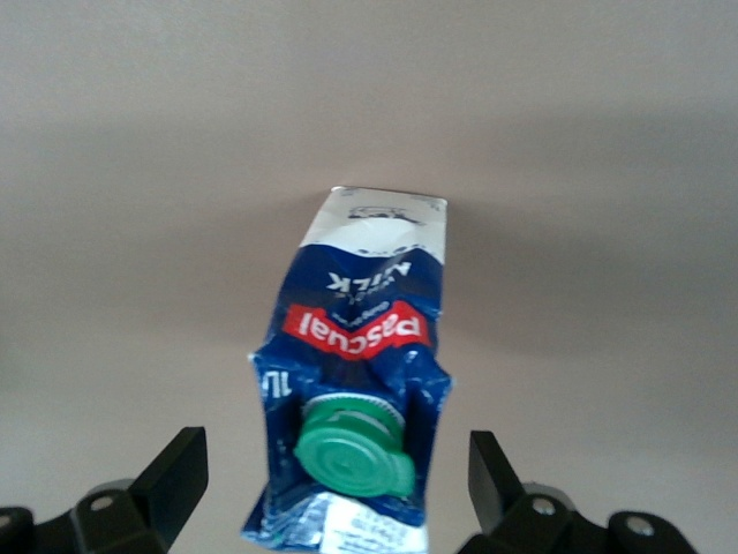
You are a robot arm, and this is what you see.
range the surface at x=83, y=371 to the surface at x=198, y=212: 8 in
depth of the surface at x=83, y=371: 15 in
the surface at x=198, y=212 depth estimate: 12 in
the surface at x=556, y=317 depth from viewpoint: 12 in
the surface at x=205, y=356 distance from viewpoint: 14 in
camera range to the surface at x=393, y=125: 11 in
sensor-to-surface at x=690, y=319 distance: 12 in
